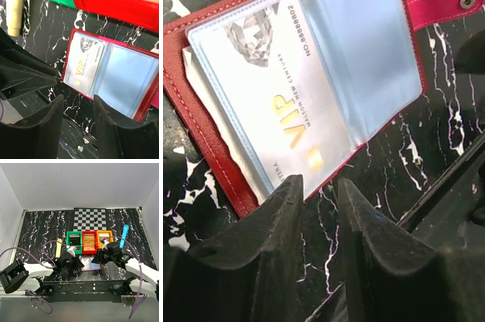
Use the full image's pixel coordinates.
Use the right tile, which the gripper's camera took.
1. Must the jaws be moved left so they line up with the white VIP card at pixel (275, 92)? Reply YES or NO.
YES
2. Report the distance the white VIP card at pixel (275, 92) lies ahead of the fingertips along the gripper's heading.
4 cm
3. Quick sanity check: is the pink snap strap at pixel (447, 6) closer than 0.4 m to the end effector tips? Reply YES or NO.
YES
